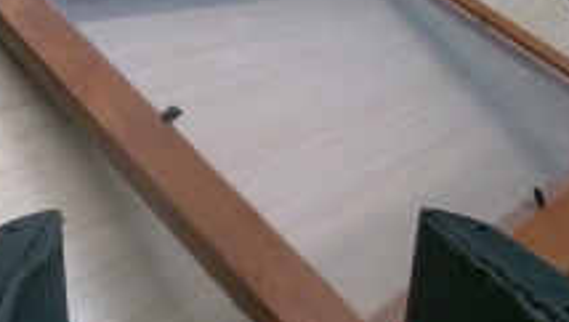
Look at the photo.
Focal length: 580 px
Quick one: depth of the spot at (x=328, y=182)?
229 millimetres

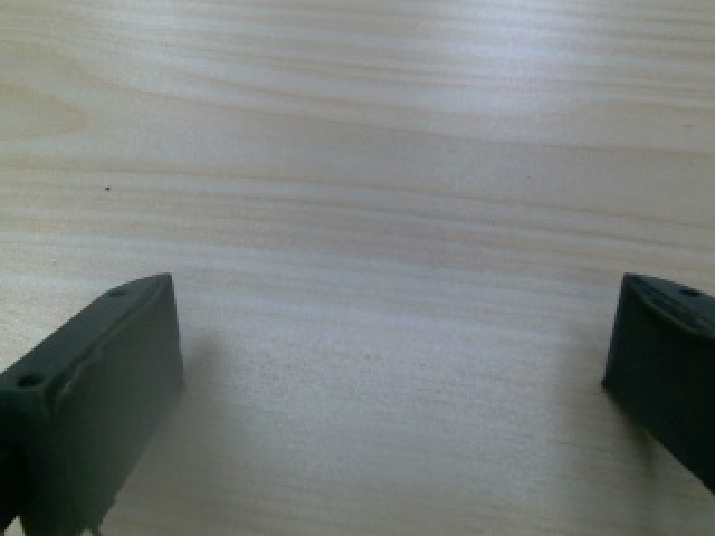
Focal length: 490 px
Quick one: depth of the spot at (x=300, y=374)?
100 millimetres

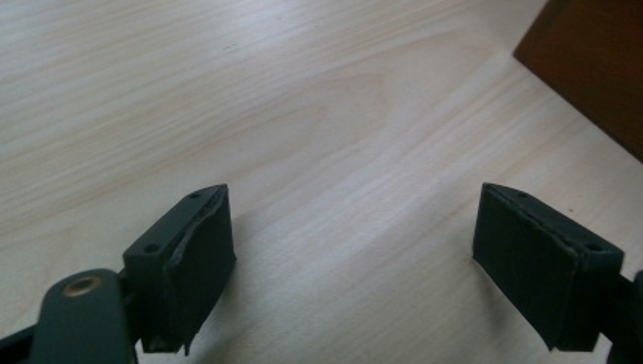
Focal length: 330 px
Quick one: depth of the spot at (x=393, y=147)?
127 millimetres

